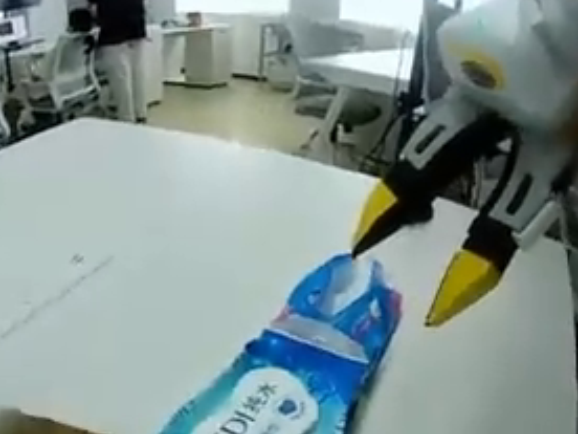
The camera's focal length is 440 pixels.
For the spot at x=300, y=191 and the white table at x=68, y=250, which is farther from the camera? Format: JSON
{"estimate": "spot at x=300, y=191"}

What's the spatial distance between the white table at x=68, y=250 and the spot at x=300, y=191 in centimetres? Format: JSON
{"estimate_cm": 37.2}

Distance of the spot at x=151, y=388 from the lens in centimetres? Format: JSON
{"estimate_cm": 35.1}

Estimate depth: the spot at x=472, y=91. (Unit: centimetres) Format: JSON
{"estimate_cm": 22.9}

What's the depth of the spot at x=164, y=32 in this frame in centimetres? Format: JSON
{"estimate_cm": 381.5}

